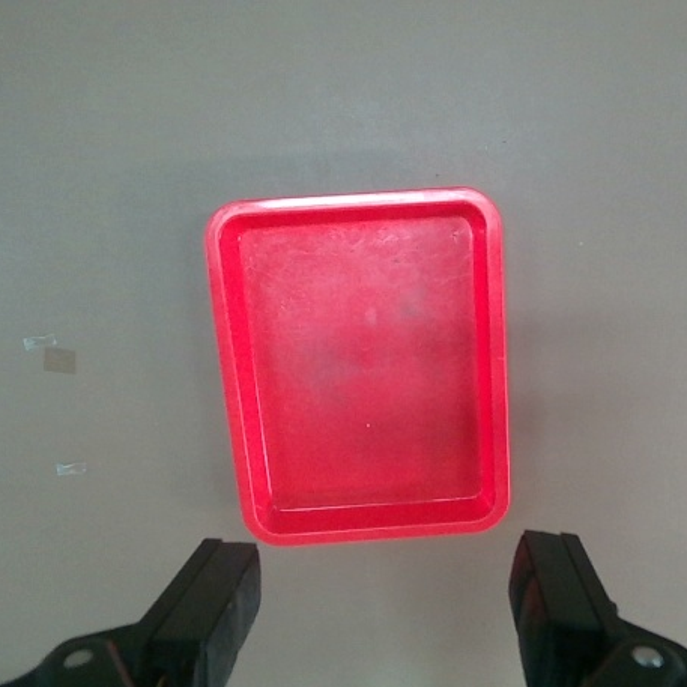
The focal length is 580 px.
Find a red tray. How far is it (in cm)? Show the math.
Pixel: (358, 304)
Edge pixels: (351, 195), (372, 539)
Apparent size = √((372 − 351)² + (539 − 195)²) = 345 px
Actual size ≈ 32.9 cm
Depth = focal length × actual size ÷ apparent size = 580 × 32.9 ÷ 345 = 55.3 cm
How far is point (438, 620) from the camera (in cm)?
63.6
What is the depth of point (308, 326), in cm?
55.9
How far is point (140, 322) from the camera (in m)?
0.555
